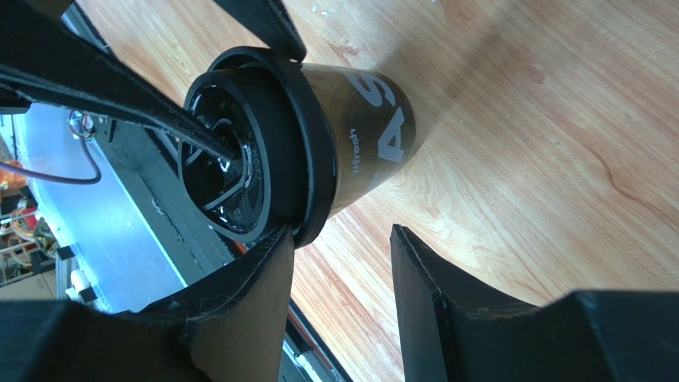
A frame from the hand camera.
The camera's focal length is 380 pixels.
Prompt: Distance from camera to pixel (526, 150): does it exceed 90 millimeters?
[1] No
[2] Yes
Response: [2] Yes

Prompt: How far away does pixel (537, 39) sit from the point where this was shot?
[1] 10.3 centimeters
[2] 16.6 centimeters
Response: [2] 16.6 centimeters

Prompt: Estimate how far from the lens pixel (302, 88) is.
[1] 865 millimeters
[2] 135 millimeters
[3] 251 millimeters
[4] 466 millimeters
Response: [2] 135 millimeters

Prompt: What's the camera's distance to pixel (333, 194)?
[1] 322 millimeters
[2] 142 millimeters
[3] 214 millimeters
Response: [2] 142 millimeters

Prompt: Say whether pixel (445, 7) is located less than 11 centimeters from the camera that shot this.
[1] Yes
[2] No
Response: [2] No

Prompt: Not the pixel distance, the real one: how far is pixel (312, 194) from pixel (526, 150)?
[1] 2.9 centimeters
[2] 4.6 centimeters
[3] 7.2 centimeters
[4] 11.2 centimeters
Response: [4] 11.2 centimeters

